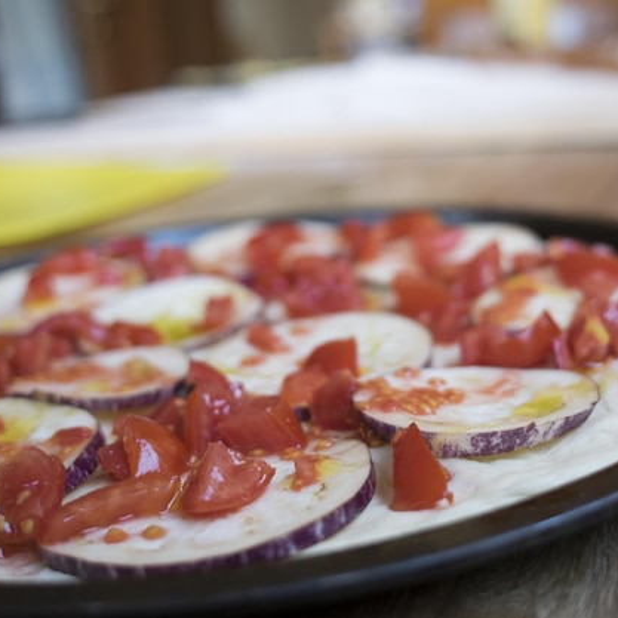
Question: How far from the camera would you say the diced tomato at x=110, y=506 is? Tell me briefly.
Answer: Estimated at 28.1 cm.

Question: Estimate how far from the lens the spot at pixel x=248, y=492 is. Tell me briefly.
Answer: 28.3 cm from the camera.

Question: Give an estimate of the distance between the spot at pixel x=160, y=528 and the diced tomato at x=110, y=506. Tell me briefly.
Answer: Estimated: 1.2 cm.

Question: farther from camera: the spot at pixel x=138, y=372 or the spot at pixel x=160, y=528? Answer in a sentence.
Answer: The spot at pixel x=138, y=372 is further.

